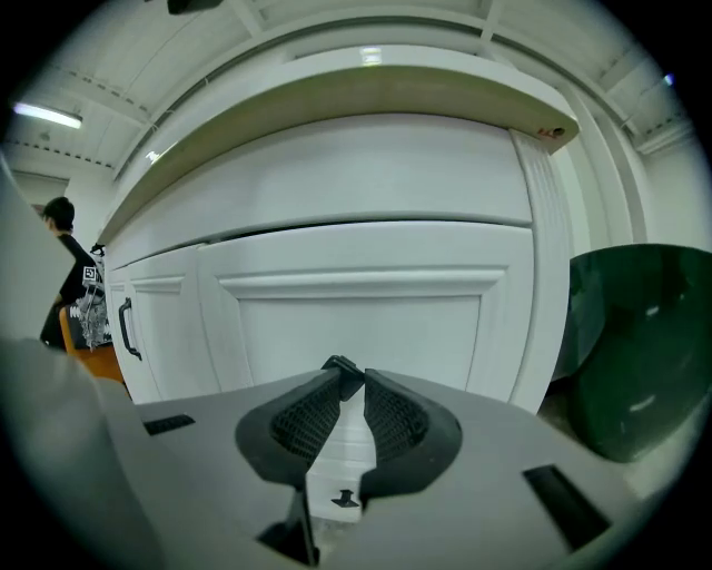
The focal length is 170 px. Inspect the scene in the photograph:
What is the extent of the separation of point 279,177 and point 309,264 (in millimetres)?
73

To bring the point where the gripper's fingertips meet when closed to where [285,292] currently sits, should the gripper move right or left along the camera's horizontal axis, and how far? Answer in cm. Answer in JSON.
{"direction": "left", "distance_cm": 4.8}

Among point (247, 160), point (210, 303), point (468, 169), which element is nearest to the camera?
point (468, 169)

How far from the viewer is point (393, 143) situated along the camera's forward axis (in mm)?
97

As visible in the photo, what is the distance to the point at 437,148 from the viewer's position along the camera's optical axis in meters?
0.092

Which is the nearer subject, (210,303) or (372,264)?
(372,264)

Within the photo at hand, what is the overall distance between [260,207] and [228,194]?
0.142ft

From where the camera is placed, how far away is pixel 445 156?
3.64 inches

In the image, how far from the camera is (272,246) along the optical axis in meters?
0.123

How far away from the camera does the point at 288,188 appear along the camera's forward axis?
0.365 feet

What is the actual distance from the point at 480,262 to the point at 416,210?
6.1 cm

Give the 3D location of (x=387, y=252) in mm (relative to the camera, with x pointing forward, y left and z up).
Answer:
(113, -24, 24)

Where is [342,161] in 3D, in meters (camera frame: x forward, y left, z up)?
(0.104, 0.008, 0.089)

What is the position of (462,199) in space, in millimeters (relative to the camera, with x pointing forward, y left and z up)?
(95, -74, 59)

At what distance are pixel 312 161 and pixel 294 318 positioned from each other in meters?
0.123

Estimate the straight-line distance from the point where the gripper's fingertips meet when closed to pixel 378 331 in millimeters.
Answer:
38

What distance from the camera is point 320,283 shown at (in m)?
0.122

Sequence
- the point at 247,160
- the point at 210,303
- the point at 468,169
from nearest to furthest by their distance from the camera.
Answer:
the point at 468,169 < the point at 247,160 < the point at 210,303

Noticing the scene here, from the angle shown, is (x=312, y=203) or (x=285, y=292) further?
(x=285, y=292)

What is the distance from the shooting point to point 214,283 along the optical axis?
0.136 metres

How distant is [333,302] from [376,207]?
0.074 meters

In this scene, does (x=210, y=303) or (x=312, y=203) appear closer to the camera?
(x=312, y=203)

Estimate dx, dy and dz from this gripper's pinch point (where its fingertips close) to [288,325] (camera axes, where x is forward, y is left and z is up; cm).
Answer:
(2.6, 4.7, 2.1)

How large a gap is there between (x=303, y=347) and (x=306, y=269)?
64 mm

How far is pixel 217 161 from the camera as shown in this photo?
0.382ft

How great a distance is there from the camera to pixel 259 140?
10.9 centimetres
